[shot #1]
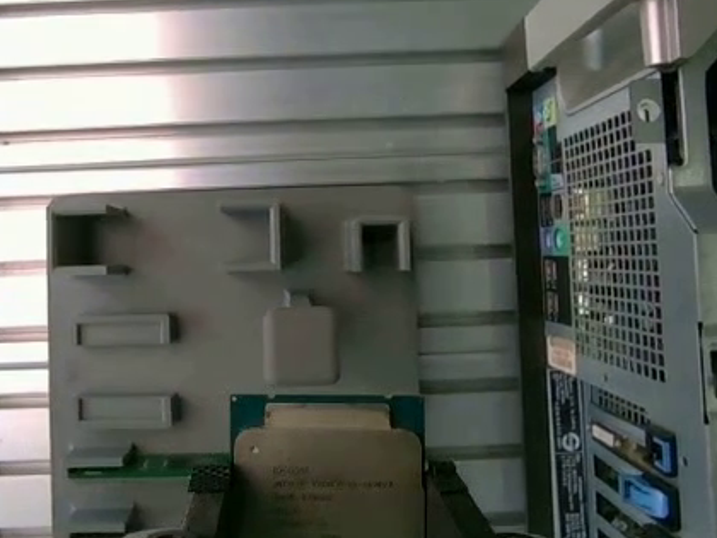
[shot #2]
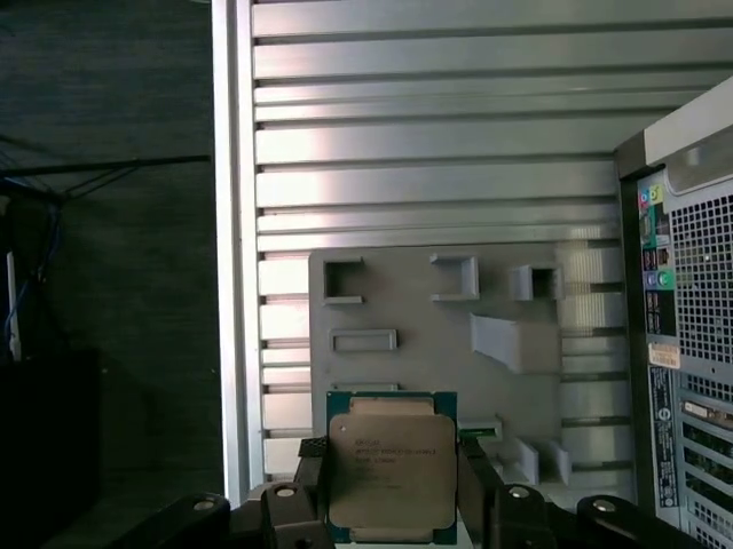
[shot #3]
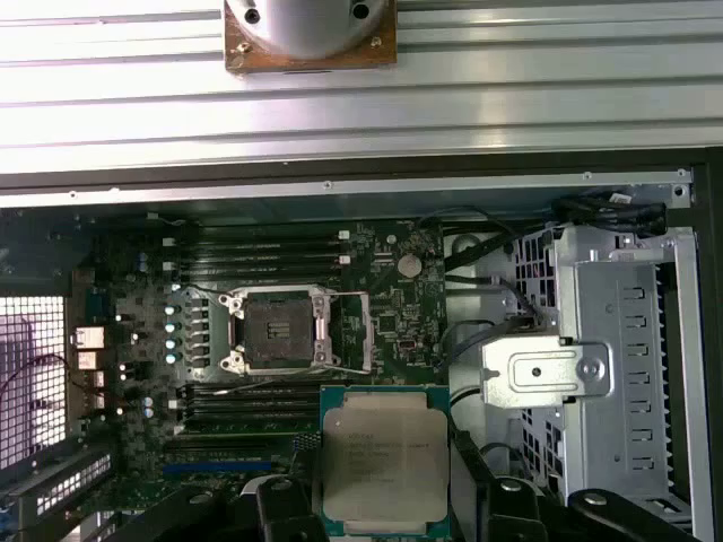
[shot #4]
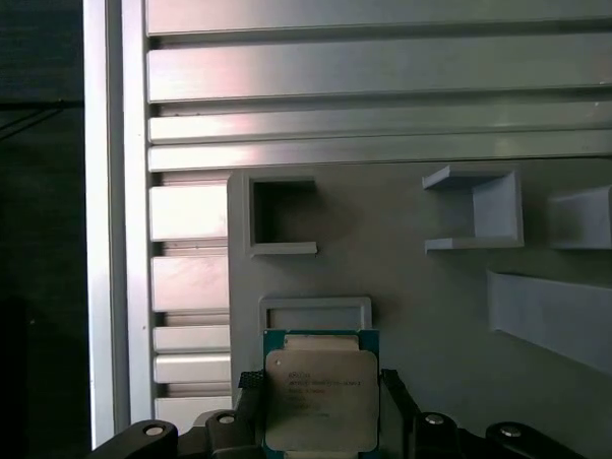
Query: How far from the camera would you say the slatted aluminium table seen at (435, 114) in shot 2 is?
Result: ~412 mm
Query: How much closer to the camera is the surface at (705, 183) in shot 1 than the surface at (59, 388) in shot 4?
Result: 764 mm
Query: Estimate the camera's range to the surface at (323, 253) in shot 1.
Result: ~402 mm
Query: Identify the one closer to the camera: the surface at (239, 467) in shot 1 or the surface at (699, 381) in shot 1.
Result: The surface at (239, 467) in shot 1
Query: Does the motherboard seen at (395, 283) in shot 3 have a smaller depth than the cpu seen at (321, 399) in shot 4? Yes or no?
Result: No
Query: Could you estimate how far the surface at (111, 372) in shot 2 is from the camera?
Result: ~1235 mm
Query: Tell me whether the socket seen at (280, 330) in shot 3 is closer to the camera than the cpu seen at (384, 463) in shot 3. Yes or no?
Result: No
